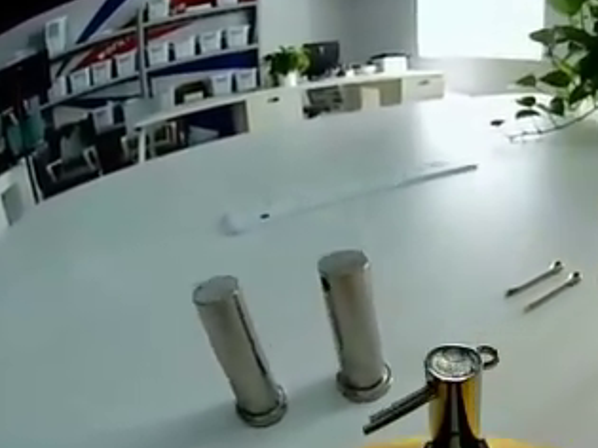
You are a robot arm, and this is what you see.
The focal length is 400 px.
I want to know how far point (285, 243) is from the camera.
13.1 in
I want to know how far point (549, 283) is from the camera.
8.3 in
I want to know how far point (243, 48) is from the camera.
195.3 in
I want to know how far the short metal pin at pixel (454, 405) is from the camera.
3.2 in
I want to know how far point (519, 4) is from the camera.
101.7 in
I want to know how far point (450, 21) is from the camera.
135.7 in
